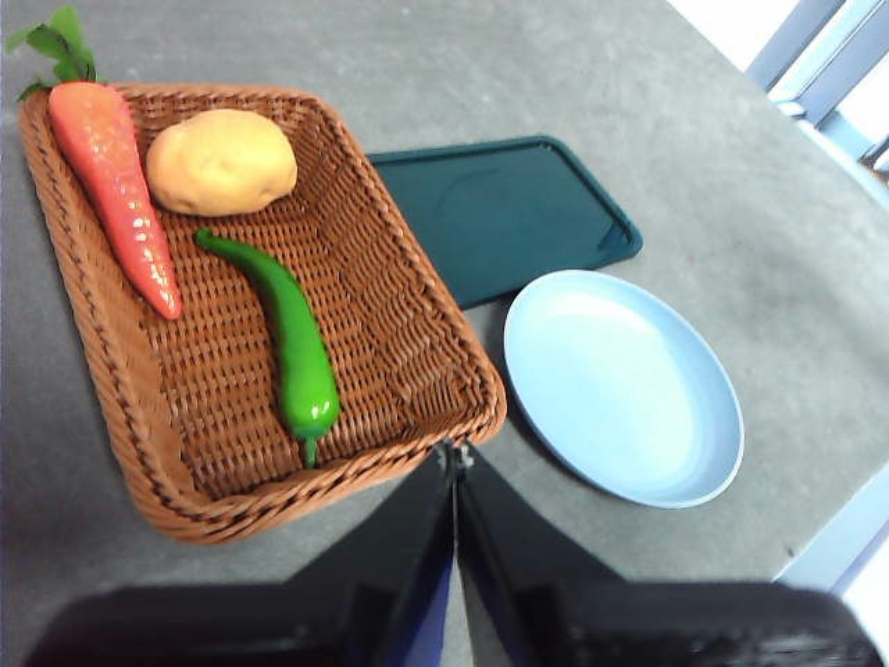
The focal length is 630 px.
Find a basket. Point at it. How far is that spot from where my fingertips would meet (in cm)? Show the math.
Where the fingertips would meet: at (454, 461), depth ≈ 13.3 cm
Basket: at (403, 348), depth ≈ 39.8 cm
Forward = object depth − fingertip depth = 39.8 − 13.3 = 26.5 cm
Right of the fingertips ≈ -3.3 cm
Down from the fingertips ≈ -1.8 cm
Straight-line distance = √(forward² + right² + down²) = √(26.5² + (-3.3)² + (-1.8)²) = 26.8 cm
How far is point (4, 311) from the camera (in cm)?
34.4
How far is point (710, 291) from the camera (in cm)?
61.0
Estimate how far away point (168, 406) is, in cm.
33.5
